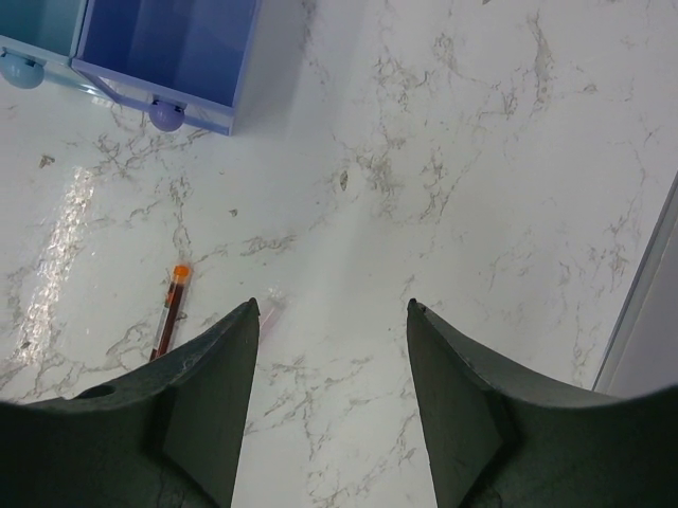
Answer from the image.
Prompt: Has pixel (309,488) got more than 7 inches of space between it and the camera? Return a boolean.
Response: true

Prompt: Which is nearer in depth, pixel (64,469) or pixel (433,52)?
Response: pixel (64,469)

Prompt: How far from the camera would you say pixel (97,116) is? (Unit: inches) Number only.
Response: 10.3

Prompt: Estimate depth: pixel (386,454). (Unit: inches) Number only.
Response: 13.2

Prompt: Pixel (533,241) — depth? (Unit: inches) Number only.
Response: 13.3

Prompt: Is it more than 20 inches from the camera to pixel (409,255)? Return a boolean.
Response: false

